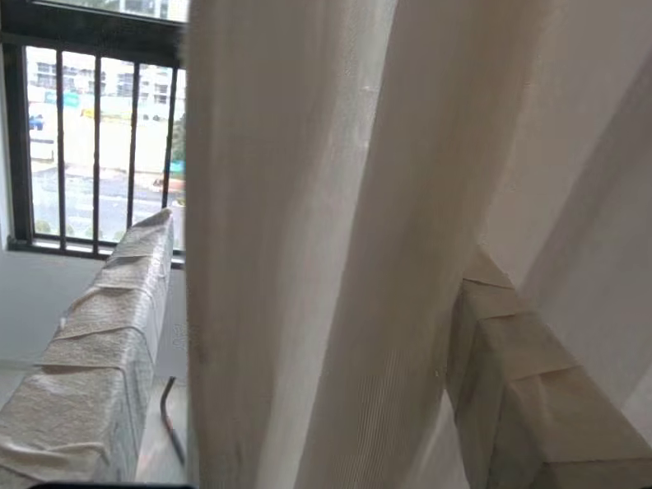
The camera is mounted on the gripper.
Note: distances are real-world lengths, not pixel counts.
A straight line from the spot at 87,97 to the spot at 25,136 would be 0.27 meters long.
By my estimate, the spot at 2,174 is 1.68 meters from the camera.
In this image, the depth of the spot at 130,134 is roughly 1.72 meters.
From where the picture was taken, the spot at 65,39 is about 1.54 meters away.
